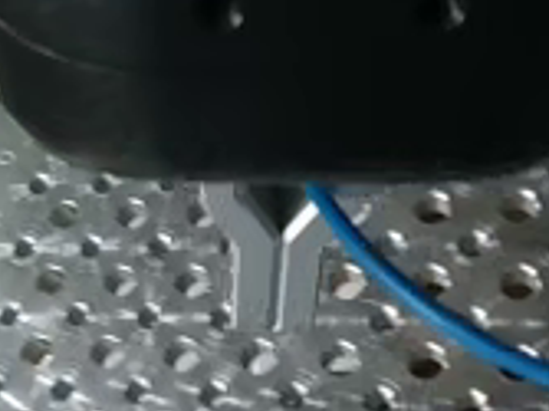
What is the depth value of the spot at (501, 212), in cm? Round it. Depth: 25cm.
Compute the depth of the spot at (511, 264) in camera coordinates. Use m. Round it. 0.24m from the camera.
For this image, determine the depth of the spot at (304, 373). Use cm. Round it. Approximately 24cm.
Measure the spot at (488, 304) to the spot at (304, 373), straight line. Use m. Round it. Around 0.05m, point to point.
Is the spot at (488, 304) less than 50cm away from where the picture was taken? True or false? true
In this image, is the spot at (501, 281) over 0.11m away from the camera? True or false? true
